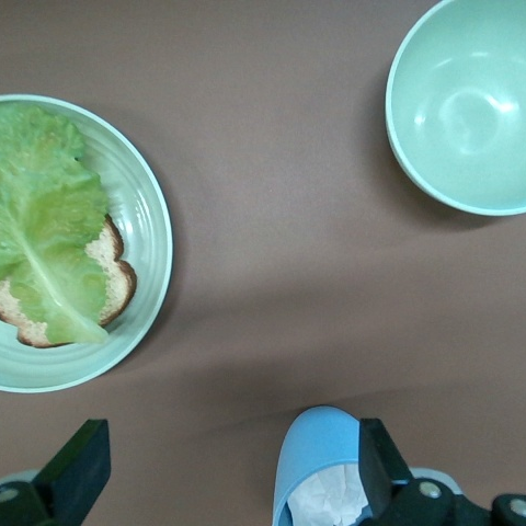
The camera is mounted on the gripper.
Laying a cloth over one half of the frame, left or right, which half leaves the part of the pale-green bowl at (500, 103) uncovered?
left
If a pan meant to centre the pale-green bowl at (500, 103) went the wrong way, which edge of the view would the pale-green bowl at (500, 103) drift toward, right or left?
right
